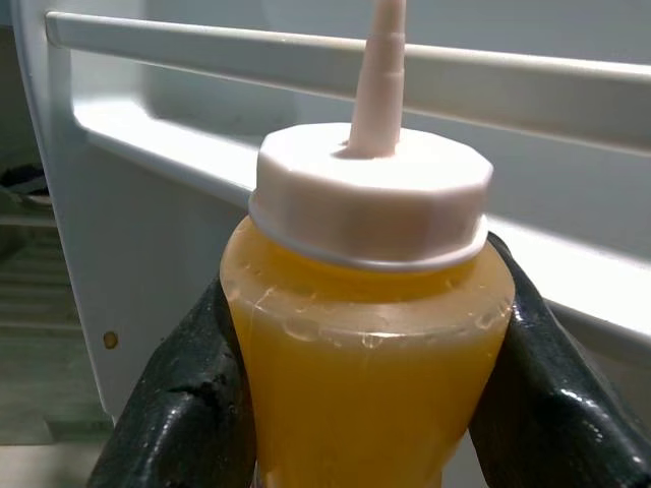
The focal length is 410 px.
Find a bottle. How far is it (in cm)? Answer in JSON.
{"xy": [369, 290], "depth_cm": 5.8}
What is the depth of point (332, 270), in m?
0.059
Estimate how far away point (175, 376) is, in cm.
5.6
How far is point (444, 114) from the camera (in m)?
0.098
